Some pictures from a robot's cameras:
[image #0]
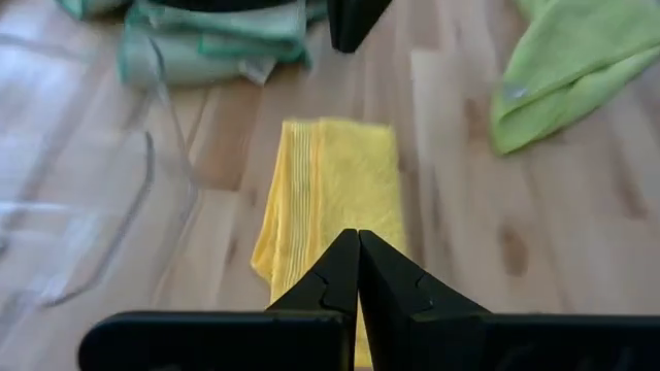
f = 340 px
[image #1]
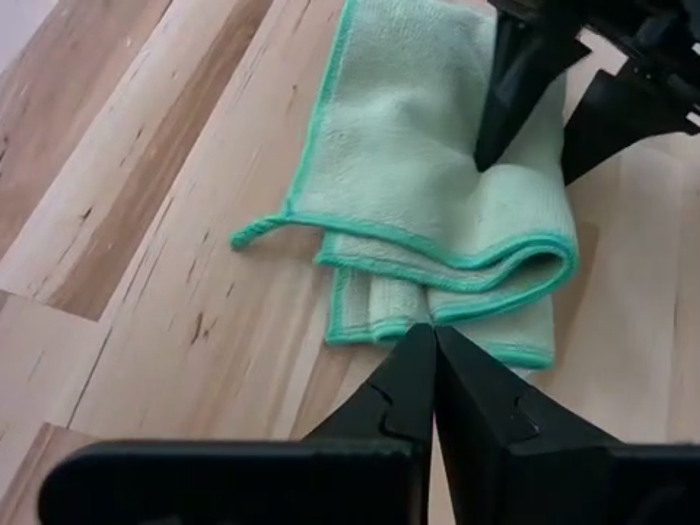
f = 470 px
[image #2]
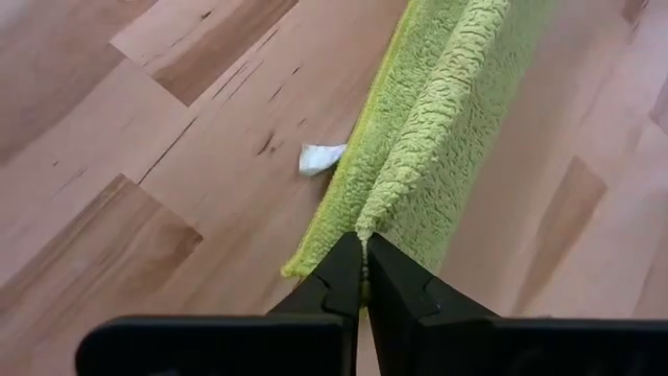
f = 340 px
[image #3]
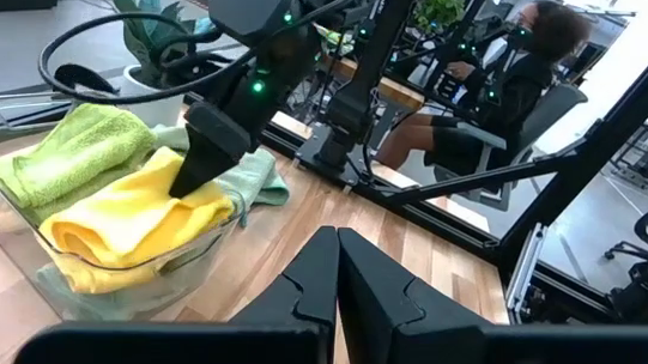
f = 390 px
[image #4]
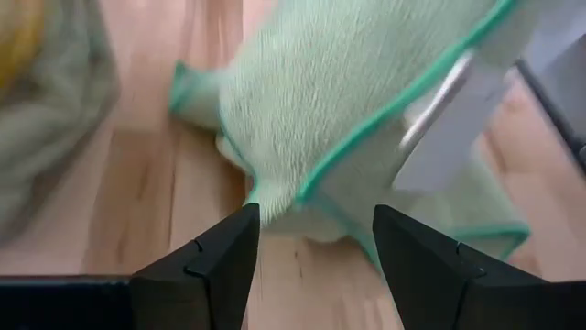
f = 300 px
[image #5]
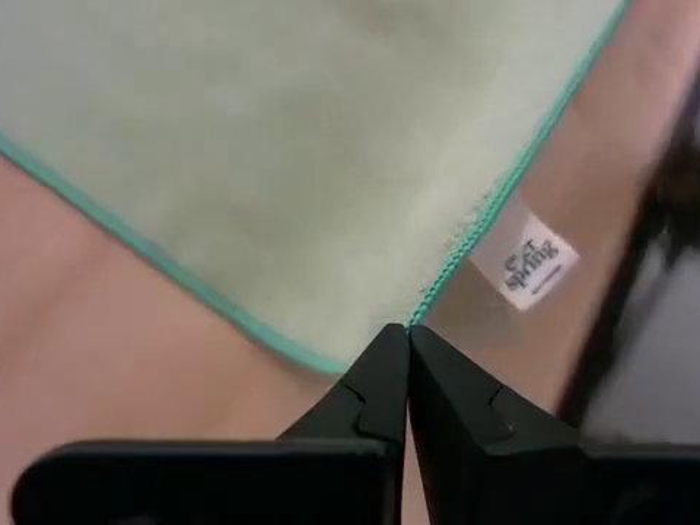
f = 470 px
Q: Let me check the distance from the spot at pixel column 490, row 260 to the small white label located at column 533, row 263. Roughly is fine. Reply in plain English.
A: The actual distance between the spot at pixel column 490, row 260 and the small white label located at column 533, row 263 is close to 0.03 meters.
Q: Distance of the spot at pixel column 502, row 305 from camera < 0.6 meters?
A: yep
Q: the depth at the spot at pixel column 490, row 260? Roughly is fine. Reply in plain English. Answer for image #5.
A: Relative to the camera, the spot at pixel column 490, row 260 sits at a depth of 0.25 meters.
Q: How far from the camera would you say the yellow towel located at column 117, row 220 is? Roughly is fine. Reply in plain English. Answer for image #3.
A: The yellow towel located at column 117, row 220 is at a depth of 0.32 meters.
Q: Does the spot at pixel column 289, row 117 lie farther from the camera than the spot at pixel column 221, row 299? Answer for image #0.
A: yep
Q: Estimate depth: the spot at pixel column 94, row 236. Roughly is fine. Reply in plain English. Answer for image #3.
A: Along the camera's viewing axis, the spot at pixel column 94, row 236 is 0.30 meters out.
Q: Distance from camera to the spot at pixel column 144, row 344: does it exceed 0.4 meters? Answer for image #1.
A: nope
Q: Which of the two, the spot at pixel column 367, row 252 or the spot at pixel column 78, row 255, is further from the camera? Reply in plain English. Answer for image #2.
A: Given the spot at pixel column 367, row 252 and the spot at pixel column 78, row 255, the farther one from the lens is the spot at pixel column 78, row 255.
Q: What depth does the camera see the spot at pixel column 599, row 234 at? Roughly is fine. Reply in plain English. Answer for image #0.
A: The spot at pixel column 599, row 234 sits 0.24 meters from the camera.
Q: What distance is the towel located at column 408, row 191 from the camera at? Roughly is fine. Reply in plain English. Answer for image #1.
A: The camera is separated from the towel located at column 408, row 191 by 0.22 meters.
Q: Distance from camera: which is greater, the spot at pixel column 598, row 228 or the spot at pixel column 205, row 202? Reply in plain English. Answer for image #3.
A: Of the spot at pixel column 598, row 228 and the spot at pixel column 205, row 202, the camera is farther from the spot at pixel column 598, row 228.
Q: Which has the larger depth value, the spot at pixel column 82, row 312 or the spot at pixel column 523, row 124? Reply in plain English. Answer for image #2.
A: Depth comparison of the spot at pixel column 82, row 312 and the spot at pixel column 523, row 124: the farther is the spot at pixel column 523, row 124.
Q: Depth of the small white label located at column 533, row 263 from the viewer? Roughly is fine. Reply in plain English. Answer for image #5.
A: The small white label located at column 533, row 263 sits 0.26 meters from the camera.
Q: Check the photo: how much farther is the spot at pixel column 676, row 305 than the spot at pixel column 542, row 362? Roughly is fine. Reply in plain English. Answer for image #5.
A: Relative to the spot at pixel column 542, row 362, the spot at pixel column 676, row 305 is further back by 0.04 meters.
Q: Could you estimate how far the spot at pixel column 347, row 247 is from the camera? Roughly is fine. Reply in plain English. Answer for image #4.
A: The spot at pixel column 347, row 247 lies at roughly 0.20 meters from the camera.
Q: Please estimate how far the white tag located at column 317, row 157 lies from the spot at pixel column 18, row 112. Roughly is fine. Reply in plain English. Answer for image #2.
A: The distance separating the white tag located at column 317, row 157 and the spot at pixel column 18, row 112 is roughly 0.12 meters.
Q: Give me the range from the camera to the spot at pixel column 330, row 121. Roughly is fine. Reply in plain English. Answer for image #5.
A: In camera coordinates, the spot at pixel column 330, row 121 has a depth of 0.23 meters.
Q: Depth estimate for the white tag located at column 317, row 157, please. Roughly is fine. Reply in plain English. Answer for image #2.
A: From where the picture was taken, the white tag located at column 317, row 157 is about 0.16 meters away.
